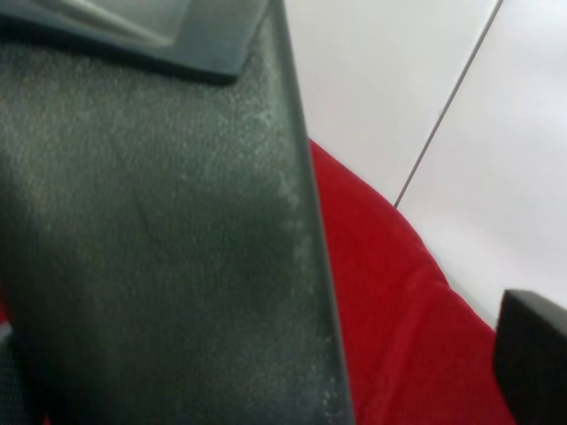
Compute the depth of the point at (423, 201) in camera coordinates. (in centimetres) Estimated at 40.3 cm.
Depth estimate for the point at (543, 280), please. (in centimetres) It's about 35.5 cm away.
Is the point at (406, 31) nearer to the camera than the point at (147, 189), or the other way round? The point at (147, 189) is closest.
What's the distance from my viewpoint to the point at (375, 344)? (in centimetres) Somewhere near 34.9 cm.
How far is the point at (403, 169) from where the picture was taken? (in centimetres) Its depth is about 40.5 cm.
